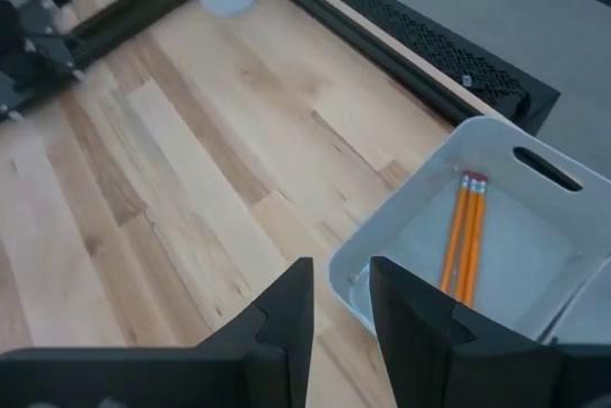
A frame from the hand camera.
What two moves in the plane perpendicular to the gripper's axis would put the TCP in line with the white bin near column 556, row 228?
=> 8.2 inches right, 3.0 inches down.
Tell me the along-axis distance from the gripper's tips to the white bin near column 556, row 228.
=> 7.8 inches.
